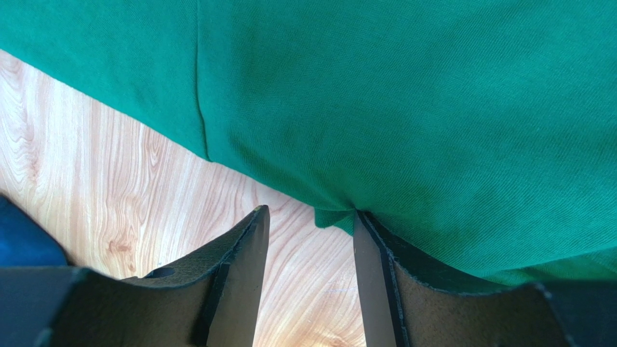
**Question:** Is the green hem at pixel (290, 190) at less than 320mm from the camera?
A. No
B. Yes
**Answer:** B

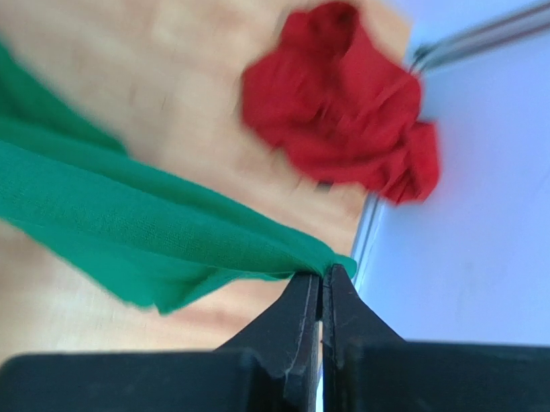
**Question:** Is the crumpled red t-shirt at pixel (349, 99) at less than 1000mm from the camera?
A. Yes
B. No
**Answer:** A

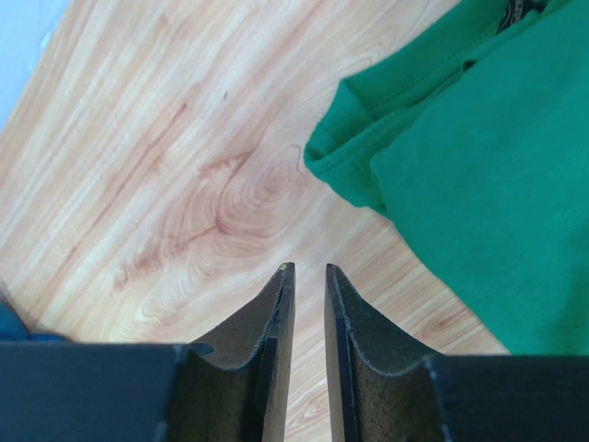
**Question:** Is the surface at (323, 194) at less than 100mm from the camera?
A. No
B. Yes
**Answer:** A

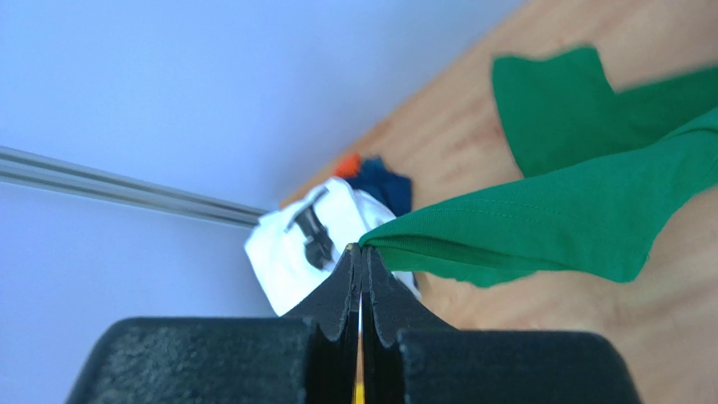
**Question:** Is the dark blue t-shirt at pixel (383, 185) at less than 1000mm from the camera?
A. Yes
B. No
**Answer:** A

